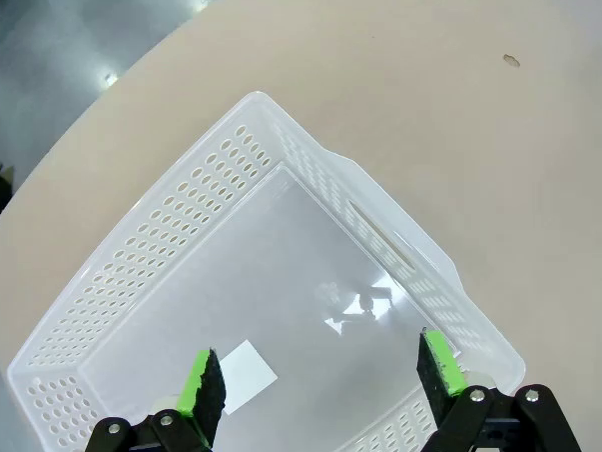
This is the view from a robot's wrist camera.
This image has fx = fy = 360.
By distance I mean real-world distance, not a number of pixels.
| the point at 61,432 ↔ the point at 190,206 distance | 194 mm |
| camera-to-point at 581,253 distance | 242 mm |
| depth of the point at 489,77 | 279 mm |
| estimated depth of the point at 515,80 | 278 mm |
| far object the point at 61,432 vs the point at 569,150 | the point at 569,150 |
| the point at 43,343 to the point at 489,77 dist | 418 mm |
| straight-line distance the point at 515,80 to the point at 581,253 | 166 mm |
